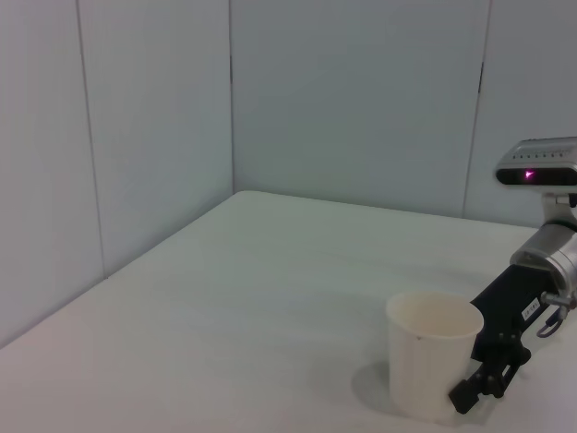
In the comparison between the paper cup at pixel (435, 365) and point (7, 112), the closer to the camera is the paper cup at pixel (435, 365).
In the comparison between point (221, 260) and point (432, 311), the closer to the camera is point (432, 311).
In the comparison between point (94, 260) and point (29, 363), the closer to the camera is point (29, 363).
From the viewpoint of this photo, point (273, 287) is 0.647 meters away.
